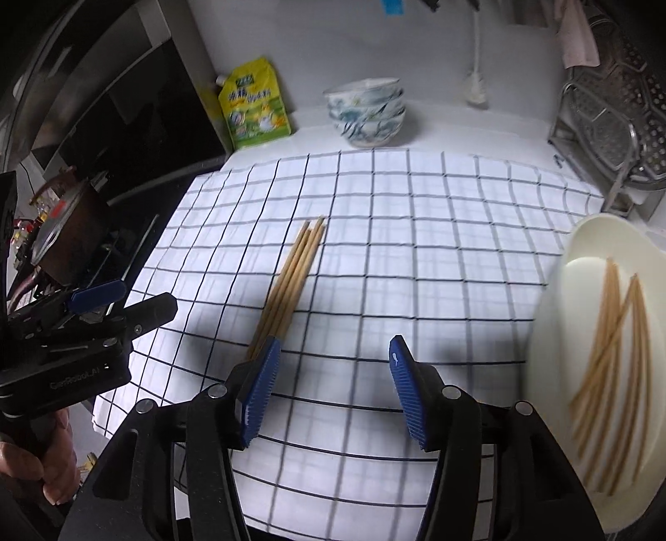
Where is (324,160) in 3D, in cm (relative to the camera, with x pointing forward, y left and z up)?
(33.0, 1.4, 17.4)

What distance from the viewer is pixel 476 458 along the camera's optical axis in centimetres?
4.7

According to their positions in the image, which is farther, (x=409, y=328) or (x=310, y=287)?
(x=310, y=287)

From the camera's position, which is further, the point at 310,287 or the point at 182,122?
the point at 182,122

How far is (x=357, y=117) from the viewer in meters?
0.294

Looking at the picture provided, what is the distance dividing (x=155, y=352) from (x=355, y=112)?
1.283ft

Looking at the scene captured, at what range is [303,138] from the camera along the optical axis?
0.416 metres

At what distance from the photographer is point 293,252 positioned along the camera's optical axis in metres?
0.265

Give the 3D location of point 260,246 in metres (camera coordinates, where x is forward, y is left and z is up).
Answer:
(0.285, 0.085, 0.043)

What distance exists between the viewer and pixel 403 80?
0.332 metres

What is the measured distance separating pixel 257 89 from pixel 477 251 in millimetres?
459

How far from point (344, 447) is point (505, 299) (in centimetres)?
19.0

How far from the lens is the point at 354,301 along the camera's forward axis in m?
0.228

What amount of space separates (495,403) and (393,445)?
88 millimetres

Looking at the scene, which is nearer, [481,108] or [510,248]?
[510,248]

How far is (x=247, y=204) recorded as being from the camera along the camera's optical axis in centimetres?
32.8

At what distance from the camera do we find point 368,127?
30.4 centimetres
